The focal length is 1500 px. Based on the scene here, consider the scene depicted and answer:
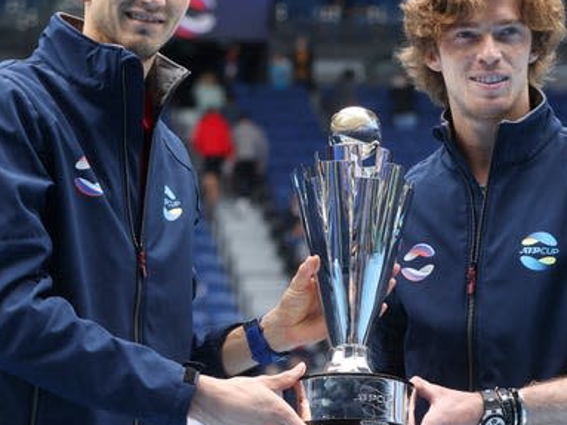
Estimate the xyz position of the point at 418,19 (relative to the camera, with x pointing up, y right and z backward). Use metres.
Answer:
(0.41, 0.29, -3.19)

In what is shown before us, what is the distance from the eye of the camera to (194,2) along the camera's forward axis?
18.4m

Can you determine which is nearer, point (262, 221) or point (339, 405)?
point (339, 405)

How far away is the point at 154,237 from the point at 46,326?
445 millimetres

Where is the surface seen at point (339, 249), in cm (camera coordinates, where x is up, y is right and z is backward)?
(-7, 11, -300)

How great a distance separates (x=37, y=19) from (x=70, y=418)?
52.3ft

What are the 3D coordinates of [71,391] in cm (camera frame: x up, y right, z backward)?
(-31, -37, -265)

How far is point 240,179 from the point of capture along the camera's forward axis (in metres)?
15.2

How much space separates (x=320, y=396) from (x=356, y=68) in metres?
17.0

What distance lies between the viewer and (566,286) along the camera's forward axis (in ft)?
9.73

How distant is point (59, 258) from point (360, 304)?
1.96ft

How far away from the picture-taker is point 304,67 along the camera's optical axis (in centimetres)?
1825

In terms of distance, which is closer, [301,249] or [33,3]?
[301,249]

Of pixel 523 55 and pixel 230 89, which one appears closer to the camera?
pixel 523 55

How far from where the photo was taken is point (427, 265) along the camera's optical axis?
3113 millimetres

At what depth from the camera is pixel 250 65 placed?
62.4ft

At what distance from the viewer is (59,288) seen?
2.83m

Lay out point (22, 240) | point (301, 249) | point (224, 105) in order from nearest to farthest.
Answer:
point (22, 240) < point (301, 249) < point (224, 105)

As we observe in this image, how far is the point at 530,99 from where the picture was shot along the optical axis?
323cm

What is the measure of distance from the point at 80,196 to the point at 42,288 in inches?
9.7

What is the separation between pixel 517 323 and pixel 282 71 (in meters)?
15.3

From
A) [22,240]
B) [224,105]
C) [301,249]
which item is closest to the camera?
[22,240]

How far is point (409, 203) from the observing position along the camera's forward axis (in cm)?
302
